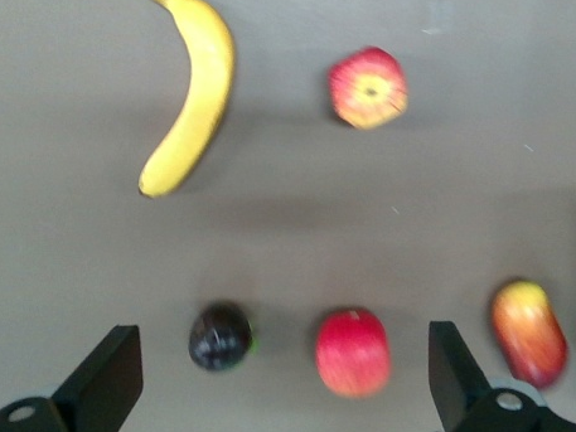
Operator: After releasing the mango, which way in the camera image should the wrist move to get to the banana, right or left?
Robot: left
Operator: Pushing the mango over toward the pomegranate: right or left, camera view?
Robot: left
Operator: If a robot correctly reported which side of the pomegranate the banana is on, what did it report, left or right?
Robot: left
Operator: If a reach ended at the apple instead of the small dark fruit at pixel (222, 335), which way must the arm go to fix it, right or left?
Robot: left
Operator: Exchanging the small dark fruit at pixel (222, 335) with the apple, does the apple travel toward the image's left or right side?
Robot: left
